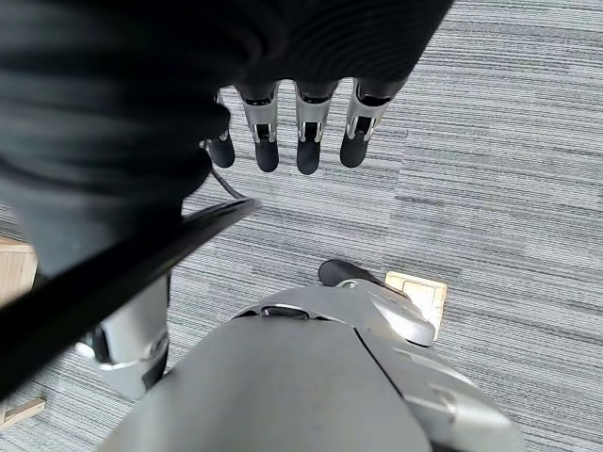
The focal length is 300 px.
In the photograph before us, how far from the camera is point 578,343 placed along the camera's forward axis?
494mm

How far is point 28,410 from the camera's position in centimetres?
65.8

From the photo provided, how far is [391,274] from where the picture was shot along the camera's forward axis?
55.5 centimetres

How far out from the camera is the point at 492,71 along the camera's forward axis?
0.535m

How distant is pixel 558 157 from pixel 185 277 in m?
0.740

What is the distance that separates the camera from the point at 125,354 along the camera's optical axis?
7.0cm

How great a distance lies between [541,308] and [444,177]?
277mm

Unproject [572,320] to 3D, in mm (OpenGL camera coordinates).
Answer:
(484, -135, -498)

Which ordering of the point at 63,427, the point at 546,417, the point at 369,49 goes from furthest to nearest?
the point at 63,427, the point at 546,417, the point at 369,49

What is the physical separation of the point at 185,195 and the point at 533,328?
652mm

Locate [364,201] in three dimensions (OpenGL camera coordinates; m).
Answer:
(0.152, 0.074, -0.575)

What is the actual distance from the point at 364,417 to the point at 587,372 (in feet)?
2.205

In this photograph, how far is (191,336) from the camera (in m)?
0.641

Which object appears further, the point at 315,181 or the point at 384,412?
the point at 315,181

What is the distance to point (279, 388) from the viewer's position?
7.2 cm

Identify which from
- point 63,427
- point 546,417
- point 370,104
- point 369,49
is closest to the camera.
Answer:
point 369,49

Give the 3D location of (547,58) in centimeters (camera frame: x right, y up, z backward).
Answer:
(46.3, 32.0, -51.7)

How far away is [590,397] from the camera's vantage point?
0.487 metres

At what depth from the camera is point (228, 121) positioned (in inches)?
2.73

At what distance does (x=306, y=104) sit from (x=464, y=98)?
55.6 centimetres

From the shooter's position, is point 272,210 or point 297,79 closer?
point 297,79

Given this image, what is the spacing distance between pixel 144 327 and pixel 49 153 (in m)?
0.041

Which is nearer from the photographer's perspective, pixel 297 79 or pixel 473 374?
pixel 297 79
